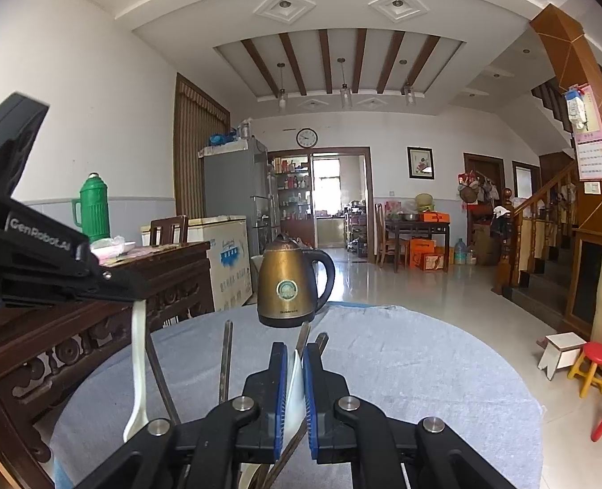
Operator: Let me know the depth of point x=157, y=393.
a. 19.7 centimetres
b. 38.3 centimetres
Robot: b
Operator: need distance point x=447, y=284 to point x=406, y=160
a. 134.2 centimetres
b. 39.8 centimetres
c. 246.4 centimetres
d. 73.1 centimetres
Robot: c
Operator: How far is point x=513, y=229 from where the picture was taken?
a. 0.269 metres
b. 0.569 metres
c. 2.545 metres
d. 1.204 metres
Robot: c
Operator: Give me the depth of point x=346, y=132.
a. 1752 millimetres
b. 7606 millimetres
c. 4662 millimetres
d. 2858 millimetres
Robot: c
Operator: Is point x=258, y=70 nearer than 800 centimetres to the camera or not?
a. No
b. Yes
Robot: b
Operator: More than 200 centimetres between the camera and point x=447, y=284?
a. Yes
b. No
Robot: a
